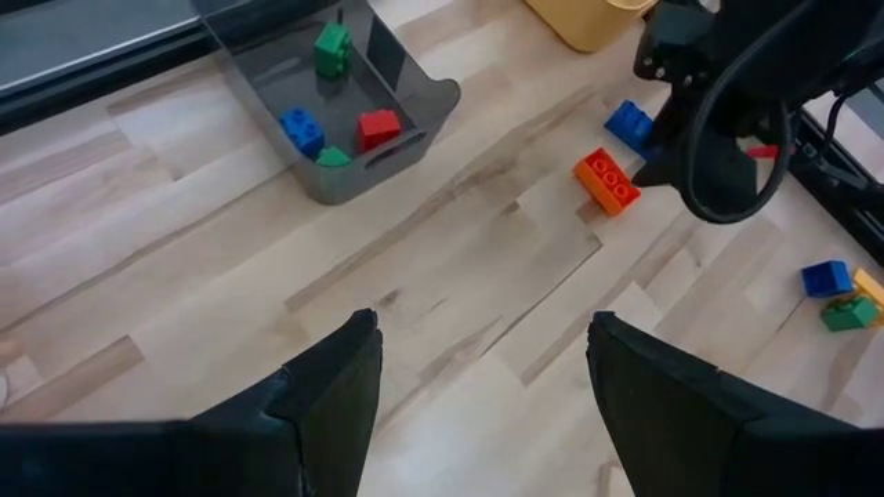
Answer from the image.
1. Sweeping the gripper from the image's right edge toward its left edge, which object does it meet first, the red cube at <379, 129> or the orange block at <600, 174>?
the orange block
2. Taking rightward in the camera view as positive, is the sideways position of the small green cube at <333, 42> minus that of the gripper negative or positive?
negative
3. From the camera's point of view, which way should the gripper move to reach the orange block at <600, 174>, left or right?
right
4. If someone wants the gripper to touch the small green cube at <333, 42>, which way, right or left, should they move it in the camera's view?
left
